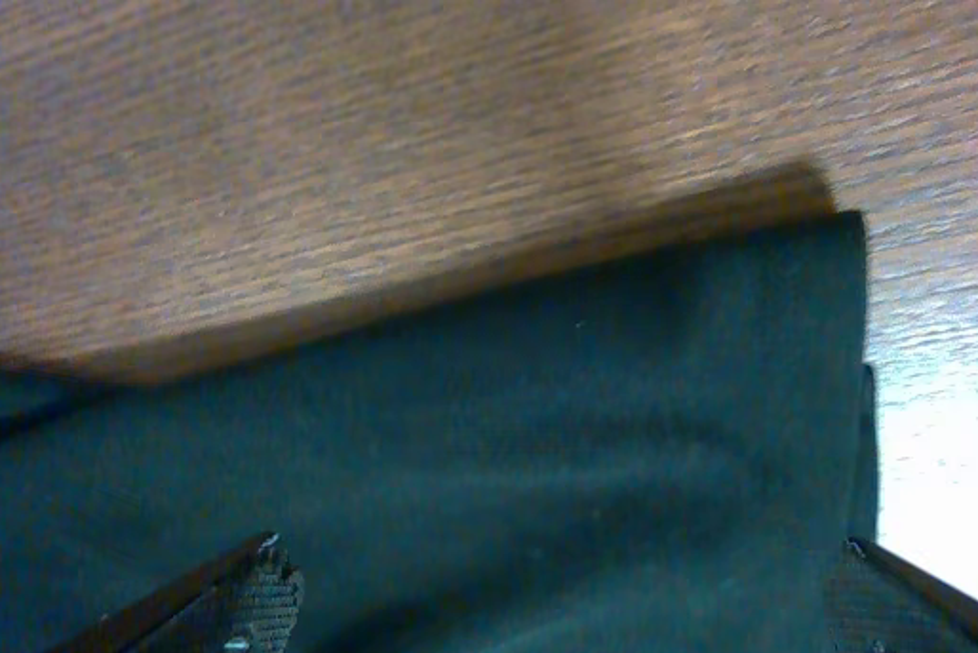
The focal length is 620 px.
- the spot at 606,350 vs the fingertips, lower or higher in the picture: higher
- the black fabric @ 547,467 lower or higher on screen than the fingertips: higher
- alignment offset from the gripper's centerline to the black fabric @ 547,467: left by 0.1 in, then down by 1.0 in
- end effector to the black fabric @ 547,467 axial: 2.3 in
